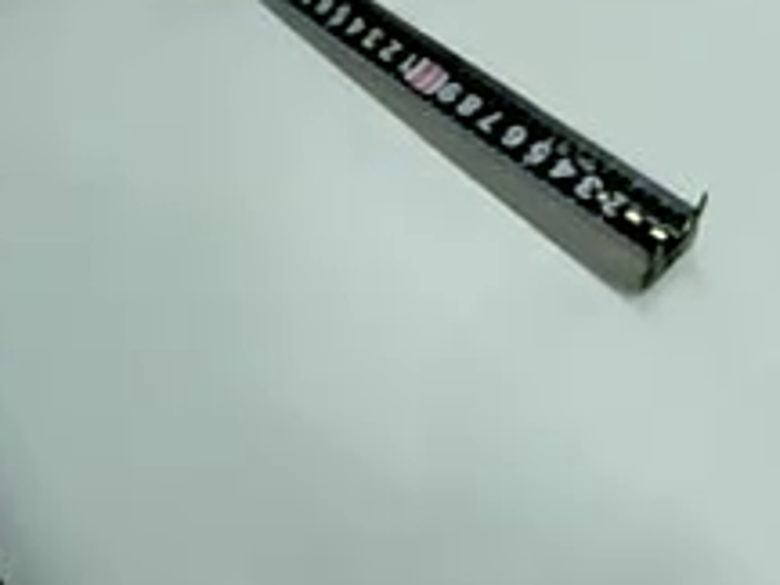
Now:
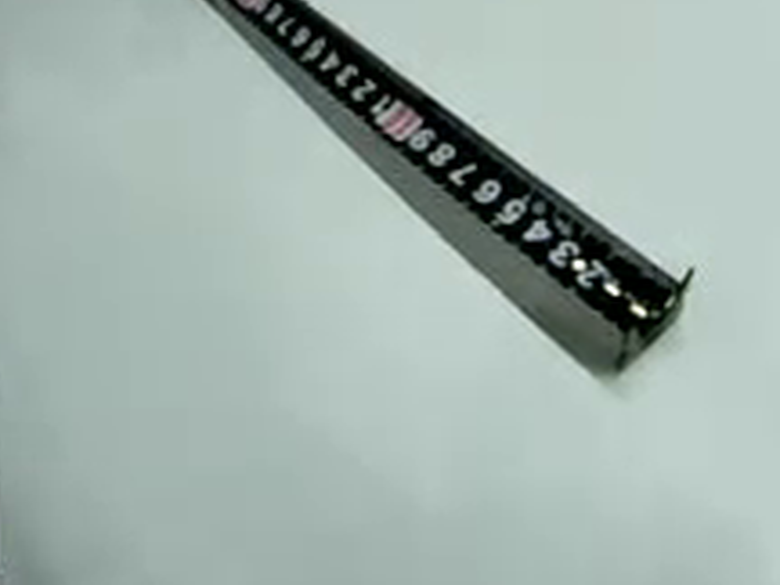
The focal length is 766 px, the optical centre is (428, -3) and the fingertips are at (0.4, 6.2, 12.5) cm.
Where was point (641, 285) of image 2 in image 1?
[660, 212]
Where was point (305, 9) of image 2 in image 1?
out of view
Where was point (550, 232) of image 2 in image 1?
[574, 169]
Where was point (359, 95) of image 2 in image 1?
[386, 55]
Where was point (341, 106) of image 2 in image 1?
[369, 65]
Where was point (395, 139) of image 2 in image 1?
[424, 92]
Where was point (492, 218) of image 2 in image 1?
[521, 158]
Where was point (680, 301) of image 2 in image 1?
[696, 225]
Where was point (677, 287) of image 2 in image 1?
[692, 212]
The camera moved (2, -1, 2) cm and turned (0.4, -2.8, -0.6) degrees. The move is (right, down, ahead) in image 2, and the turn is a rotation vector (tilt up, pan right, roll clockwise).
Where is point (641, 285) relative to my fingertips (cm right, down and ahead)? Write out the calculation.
Match in image 1: (660, 212)
Lens distortion: too large to triangulate
Depth by eye: about 17.4 cm
Right of the camera: about 5.2 cm
Down from the camera: about 7.1 cm
From the fingertips = (right, down, depth) - fingertips = (5.2, 7.1, 17.4) - (0.4, 6.2, 12.5) = (4.8, 0.9, 4.9) cm
Between the fingers? no
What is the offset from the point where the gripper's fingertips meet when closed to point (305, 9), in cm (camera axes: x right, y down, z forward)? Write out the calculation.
Match in image 1: out of view, so can't triangulate
Depth by eye: about 27.4 cm
Right of the camera = (x - centre x) * depth / focal length = (305 - 428) * 27.4 / 766 = -4.4 cm
Down from the camera = (y - centre y) * depth / focal length = (9 - (-3)) * 27.4 / 766 = 0.4 cm
From the fingertips = (right, down, depth) - fingertips = (-4.4, 0.4, 27.4) - (0.4, 6.2, 12.5) = (-4.8, -5.8, 14.9) cm
Between the fingers? no
